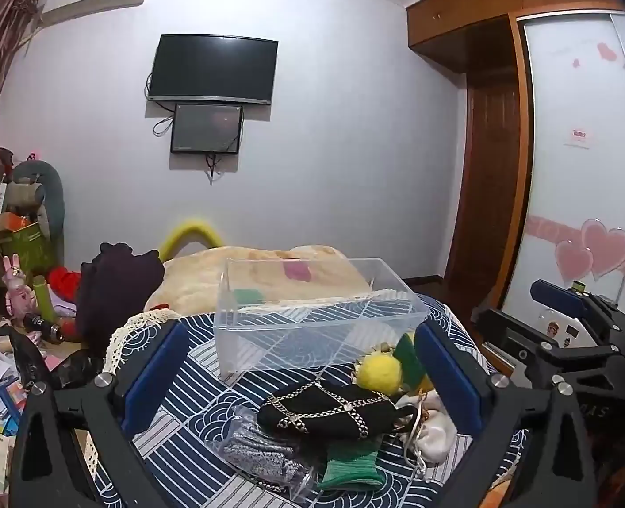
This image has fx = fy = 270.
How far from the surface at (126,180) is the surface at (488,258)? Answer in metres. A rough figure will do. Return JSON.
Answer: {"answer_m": 2.57}
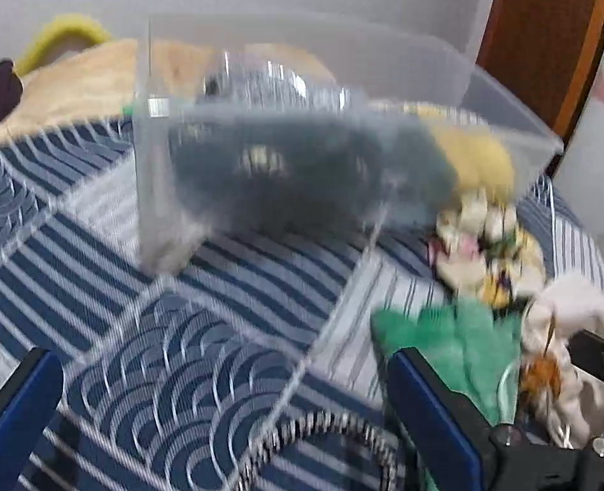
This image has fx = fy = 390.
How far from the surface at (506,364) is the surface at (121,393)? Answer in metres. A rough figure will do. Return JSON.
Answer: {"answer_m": 0.16}
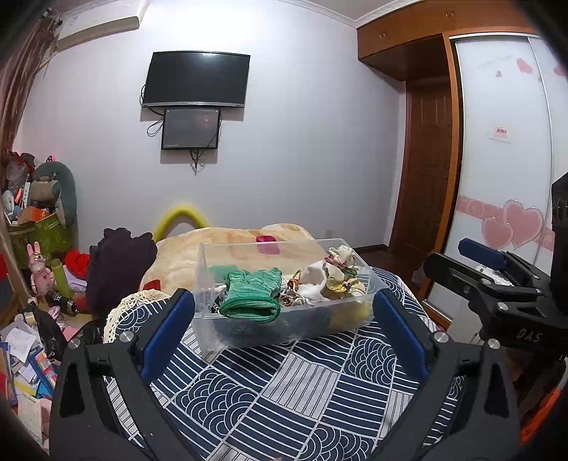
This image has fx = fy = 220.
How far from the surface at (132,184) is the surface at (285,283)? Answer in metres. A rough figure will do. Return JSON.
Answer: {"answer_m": 1.43}
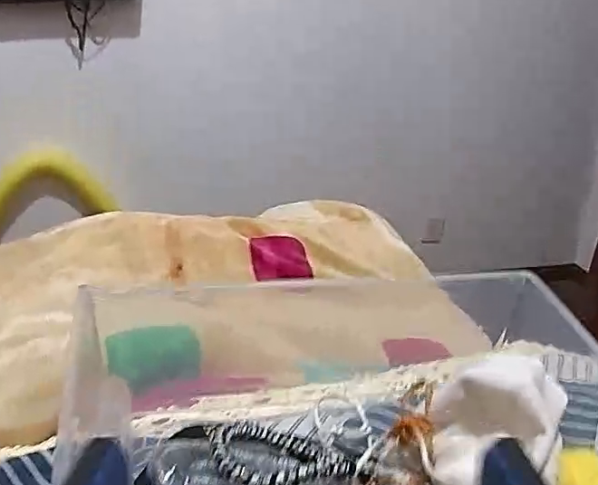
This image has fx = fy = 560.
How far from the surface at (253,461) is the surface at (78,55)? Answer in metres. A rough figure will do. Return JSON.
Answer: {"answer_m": 1.36}
